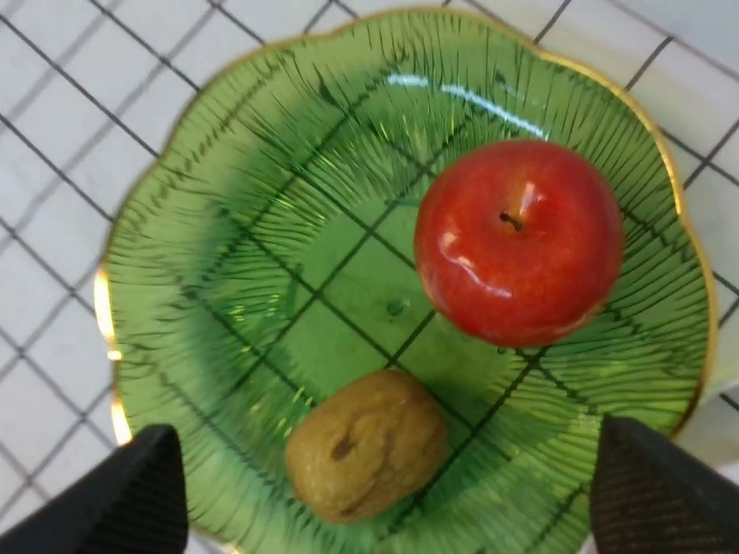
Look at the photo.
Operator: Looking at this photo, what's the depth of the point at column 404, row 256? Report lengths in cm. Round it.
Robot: Approximately 32 cm.
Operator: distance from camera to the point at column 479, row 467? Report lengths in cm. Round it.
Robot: Approximately 29 cm.
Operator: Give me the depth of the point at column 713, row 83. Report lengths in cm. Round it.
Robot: Approximately 33 cm.
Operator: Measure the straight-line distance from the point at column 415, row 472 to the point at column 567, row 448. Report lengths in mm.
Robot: Approximately 72 mm.
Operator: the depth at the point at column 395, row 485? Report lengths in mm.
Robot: Approximately 259 mm.
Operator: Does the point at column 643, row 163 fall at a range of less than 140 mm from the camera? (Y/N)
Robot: N.
